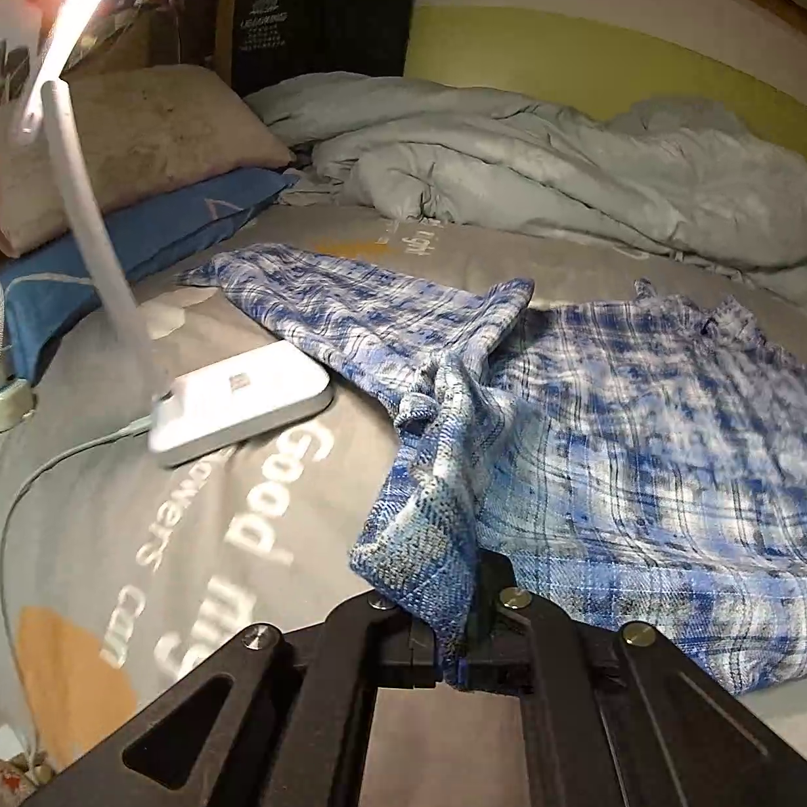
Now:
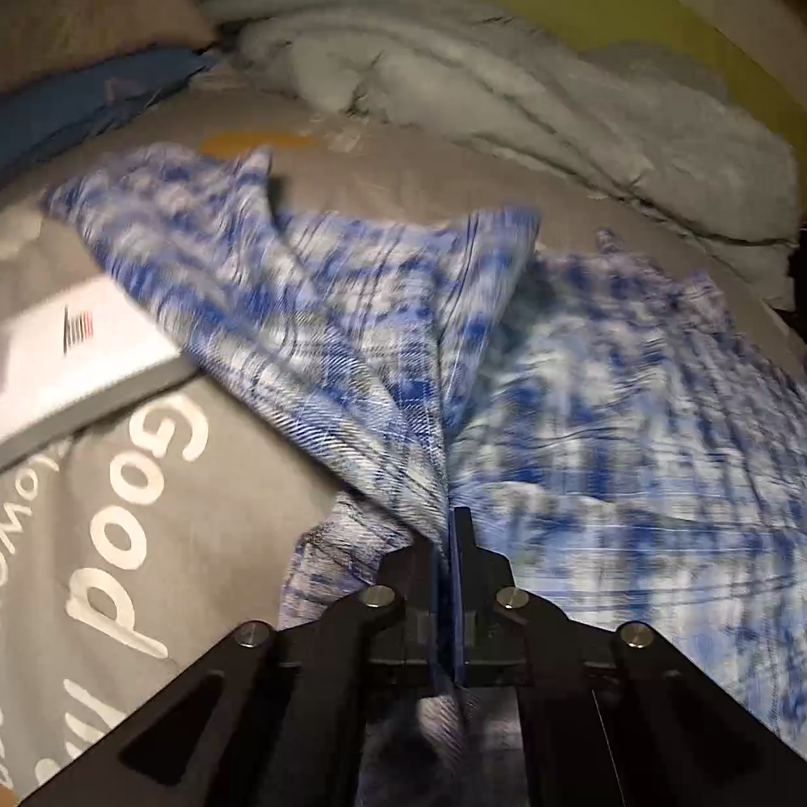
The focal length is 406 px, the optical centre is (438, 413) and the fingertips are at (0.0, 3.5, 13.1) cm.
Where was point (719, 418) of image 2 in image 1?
[740, 412]
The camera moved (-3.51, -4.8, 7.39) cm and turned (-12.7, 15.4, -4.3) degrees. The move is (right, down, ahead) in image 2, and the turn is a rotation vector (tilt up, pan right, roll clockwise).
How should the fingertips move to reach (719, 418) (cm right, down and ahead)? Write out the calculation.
Same point in image 1: (740, 412)
Lens distortion: too large to triangulate
Depth: about 26.2 cm
Right of the camera: about 22.1 cm
Down from the camera: about 0.4 cm
From the fingertips = (right, down, depth) - fingertips = (22.1, 0.4, 26.2) - (0.0, 3.5, 13.1) = (22.1, -3.1, 13.1) cm
Is that point where the fingertips would close? no
